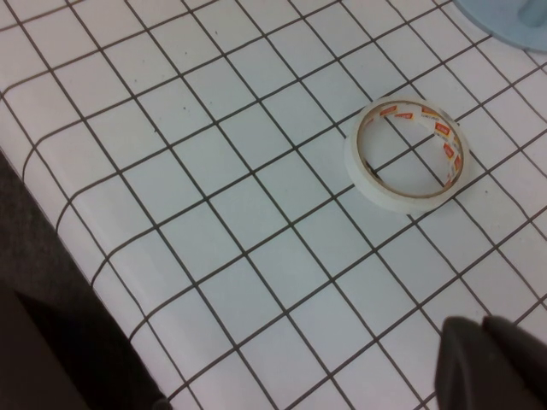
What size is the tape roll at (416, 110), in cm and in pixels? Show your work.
True size ≈ 8.9 cm
Opposite edges: (361, 111), (448, 198)
Size in the image = √((448 - 361)² + (198 - 111)²) = 123 px
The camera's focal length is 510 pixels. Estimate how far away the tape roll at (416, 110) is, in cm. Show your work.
Distance = focal length × true size / size in the image = 510 × 8.9 / 123 = 36.9 cm
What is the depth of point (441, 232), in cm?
37.7
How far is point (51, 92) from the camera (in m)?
0.370
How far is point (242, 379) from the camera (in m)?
0.318
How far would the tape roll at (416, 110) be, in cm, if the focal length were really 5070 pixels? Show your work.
Distance = focal length × true size / size in the image = 5070 × 8.9 / 123 = 366.9 cm
